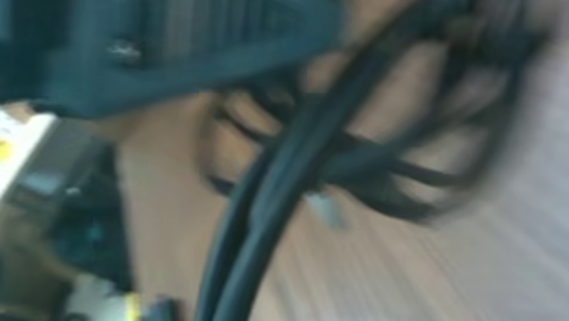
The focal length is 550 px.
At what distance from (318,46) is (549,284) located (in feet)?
0.668

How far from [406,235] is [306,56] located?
0.774ft

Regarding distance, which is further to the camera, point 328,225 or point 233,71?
point 328,225

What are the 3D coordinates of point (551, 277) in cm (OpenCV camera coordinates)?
(13.0, 5.9, 29.4)

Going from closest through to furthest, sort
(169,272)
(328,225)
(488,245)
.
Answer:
(488,245) < (328,225) < (169,272)

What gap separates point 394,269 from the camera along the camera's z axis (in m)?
0.363

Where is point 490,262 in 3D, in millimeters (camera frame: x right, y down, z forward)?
(111, 56, 320)

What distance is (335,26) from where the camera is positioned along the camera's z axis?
15.7 cm

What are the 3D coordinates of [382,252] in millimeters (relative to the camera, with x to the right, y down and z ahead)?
(63, 61, 375)

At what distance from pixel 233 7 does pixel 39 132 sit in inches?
76.77

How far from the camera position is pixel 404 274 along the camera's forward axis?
0.355 metres

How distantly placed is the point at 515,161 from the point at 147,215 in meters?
0.442

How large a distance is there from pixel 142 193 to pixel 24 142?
58.59 inches

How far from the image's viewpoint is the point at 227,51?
0.498ft

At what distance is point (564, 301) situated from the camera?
0.932ft

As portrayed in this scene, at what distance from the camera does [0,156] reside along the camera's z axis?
209.9cm

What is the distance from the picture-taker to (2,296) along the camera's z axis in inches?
101.11

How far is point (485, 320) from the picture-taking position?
306 mm

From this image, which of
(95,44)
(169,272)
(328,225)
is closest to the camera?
(95,44)

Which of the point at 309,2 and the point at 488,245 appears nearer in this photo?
the point at 309,2

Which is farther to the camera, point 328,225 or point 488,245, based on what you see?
point 328,225

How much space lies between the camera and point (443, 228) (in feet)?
1.153

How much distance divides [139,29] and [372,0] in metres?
0.407
